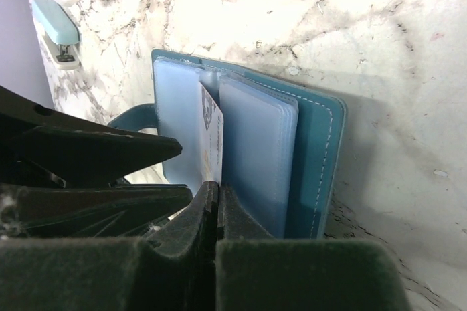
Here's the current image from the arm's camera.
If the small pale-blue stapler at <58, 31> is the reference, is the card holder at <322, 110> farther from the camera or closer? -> closer
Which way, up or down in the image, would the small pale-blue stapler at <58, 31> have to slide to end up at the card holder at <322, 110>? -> down
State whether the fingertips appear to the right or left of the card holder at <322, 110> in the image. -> left
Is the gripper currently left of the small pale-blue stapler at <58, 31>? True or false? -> false
